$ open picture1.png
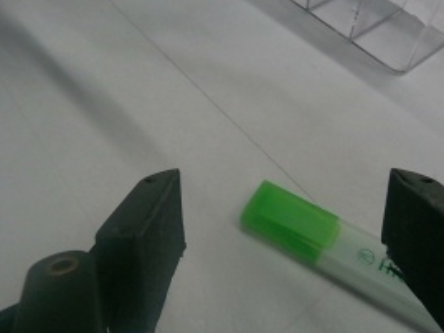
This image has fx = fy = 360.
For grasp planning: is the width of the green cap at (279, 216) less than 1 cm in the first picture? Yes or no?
no
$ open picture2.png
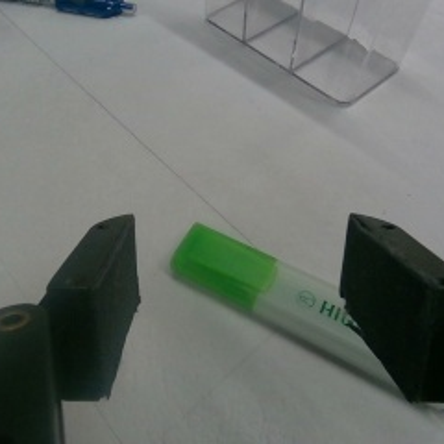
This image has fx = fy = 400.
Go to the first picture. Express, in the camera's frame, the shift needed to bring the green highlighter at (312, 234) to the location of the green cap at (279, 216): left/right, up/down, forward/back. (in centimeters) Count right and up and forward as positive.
[-1.4, 0.7, 0.5]
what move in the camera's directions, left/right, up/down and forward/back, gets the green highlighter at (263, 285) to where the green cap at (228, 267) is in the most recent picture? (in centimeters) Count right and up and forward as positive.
[-1.4, 0.7, 0.5]
